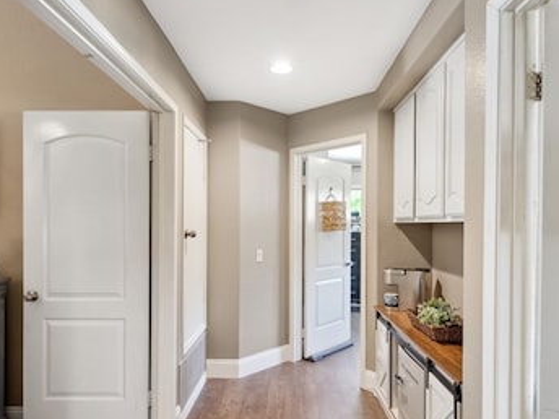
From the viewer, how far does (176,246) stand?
2.67 metres

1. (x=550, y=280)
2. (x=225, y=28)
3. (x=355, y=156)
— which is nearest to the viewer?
(x=550, y=280)

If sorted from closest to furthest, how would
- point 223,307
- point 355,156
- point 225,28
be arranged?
1. point 225,28
2. point 223,307
3. point 355,156

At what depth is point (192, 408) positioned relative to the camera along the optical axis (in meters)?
2.97

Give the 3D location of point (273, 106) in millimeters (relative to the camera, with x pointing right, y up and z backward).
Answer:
(-53, 929, -3857)

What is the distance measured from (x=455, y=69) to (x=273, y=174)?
212 centimetres

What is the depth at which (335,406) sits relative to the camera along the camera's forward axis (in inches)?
118

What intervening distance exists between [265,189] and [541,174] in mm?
2760

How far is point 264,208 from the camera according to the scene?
3889 millimetres

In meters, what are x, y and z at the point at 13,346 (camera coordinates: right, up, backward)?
(-1.69, -0.88, -2.65)

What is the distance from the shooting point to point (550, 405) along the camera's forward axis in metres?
1.27

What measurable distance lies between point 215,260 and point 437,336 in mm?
2074

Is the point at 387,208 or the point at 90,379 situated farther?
the point at 387,208

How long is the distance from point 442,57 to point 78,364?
271cm

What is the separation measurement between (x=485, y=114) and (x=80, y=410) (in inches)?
104

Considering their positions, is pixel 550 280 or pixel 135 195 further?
pixel 135 195

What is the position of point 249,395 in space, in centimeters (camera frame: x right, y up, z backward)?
(-23, -145, -321)

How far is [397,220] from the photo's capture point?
3.13 metres

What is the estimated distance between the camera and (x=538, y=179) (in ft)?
4.41

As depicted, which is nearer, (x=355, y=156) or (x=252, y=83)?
(x=252, y=83)

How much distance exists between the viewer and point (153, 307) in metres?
2.55

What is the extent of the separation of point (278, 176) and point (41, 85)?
2060 mm

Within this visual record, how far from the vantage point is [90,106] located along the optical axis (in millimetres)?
2774
